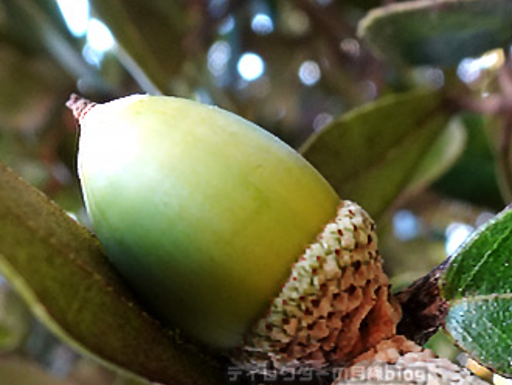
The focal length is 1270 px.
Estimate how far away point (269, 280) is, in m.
0.074
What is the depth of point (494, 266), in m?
0.077
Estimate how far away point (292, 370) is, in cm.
7.9
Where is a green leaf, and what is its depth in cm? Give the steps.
Pixel: (387, 148)
Opposite edges: (317, 169), (458, 123)
Apparent size = √((458 - 317)² + (169 - 123)²) = 148 px
True size ≈ 1.3 cm
Depth = focal length · true size / apparent size = 1270 · 1.3 / 148 = 11.2 cm
